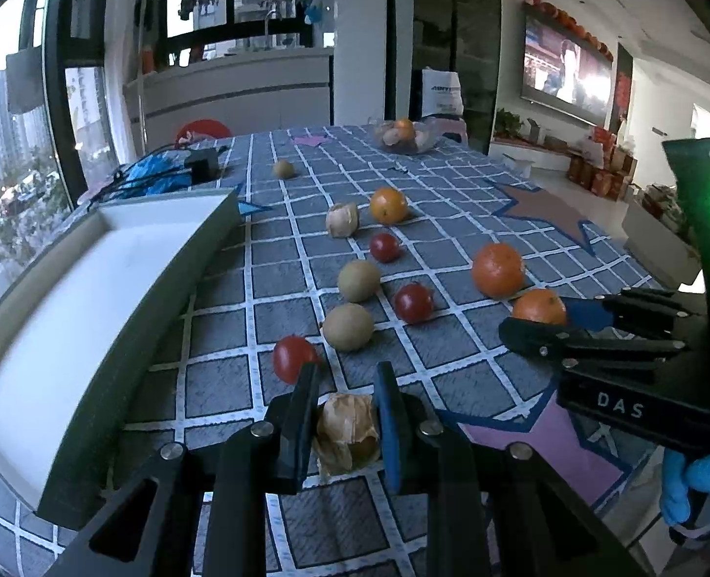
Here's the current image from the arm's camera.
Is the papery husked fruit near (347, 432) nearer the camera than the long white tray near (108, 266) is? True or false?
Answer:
true
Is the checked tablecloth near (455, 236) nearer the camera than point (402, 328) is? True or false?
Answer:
false
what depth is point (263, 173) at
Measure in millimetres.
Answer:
386 millimetres
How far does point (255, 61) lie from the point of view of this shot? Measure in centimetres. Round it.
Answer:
117 centimetres
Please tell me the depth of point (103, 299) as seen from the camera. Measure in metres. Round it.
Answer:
0.18 metres
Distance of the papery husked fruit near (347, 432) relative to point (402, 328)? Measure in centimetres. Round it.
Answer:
9 centimetres
